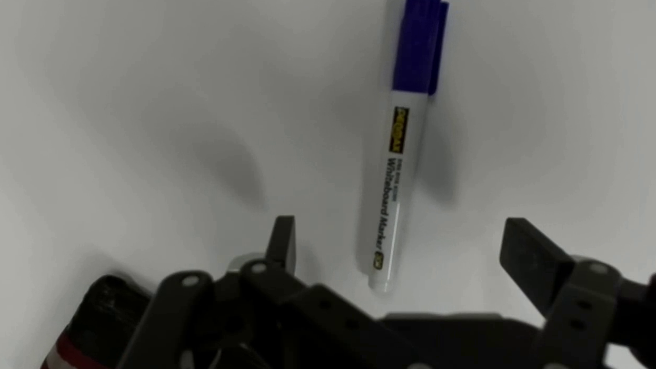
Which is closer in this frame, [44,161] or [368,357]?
[368,357]

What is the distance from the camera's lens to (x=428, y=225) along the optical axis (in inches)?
7.48

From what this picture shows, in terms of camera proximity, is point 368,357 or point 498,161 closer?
point 368,357

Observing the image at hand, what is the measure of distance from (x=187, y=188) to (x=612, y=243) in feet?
0.696

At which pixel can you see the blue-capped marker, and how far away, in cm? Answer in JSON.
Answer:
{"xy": [403, 143], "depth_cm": 16.5}

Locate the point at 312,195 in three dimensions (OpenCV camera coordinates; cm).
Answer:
(-0.7, 0.5, 18.5)

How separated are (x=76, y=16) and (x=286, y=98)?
0.304ft

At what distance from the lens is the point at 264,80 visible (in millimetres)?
170

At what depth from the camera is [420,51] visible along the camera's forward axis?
15.7 cm

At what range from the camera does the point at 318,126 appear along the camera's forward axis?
0.576 feet

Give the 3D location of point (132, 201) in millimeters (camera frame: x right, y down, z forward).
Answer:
(-93, 8, 184)

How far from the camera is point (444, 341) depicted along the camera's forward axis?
8.8 cm

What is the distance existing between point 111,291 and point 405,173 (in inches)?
5.79

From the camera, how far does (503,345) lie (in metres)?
0.087

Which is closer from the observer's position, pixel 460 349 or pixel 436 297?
pixel 460 349

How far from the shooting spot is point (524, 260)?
14.2 centimetres

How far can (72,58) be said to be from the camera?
166 millimetres

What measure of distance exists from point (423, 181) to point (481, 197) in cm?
3.0
